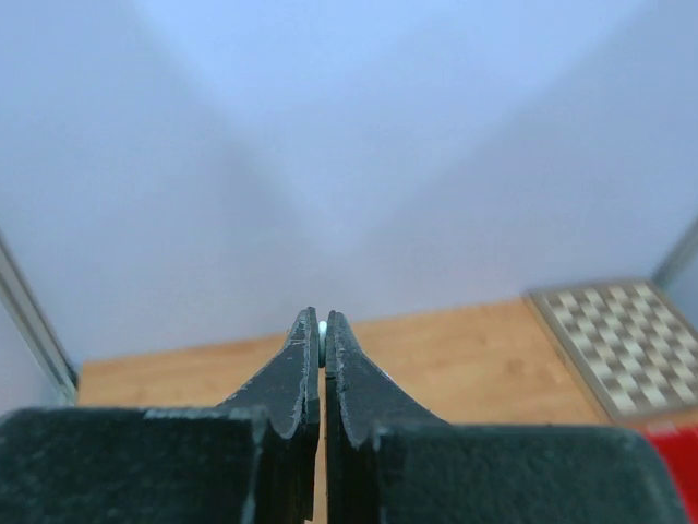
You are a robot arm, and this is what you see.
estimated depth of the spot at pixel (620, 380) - 33 inches
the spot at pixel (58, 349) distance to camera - 28 inches
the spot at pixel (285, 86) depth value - 22 inches
